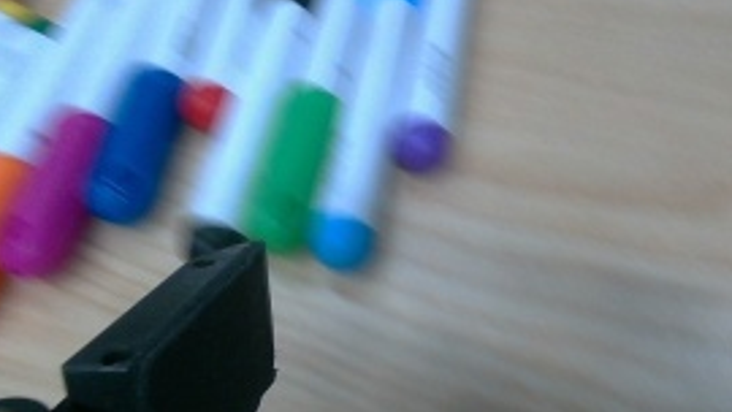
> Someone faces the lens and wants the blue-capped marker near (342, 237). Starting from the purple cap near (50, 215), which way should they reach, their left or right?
left
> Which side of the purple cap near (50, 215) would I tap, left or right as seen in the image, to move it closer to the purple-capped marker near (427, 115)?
left
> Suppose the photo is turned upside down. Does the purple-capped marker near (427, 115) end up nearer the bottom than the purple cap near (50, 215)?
yes
